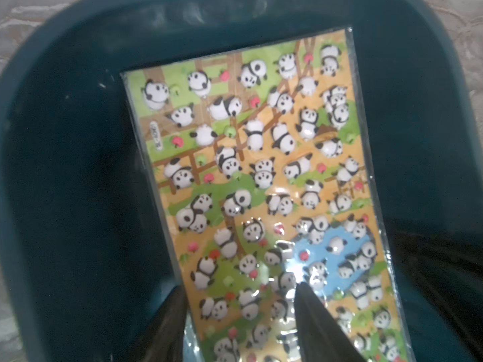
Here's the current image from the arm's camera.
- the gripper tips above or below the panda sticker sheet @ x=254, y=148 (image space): below
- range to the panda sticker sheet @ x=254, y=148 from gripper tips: 5.7 cm
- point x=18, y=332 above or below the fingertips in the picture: below
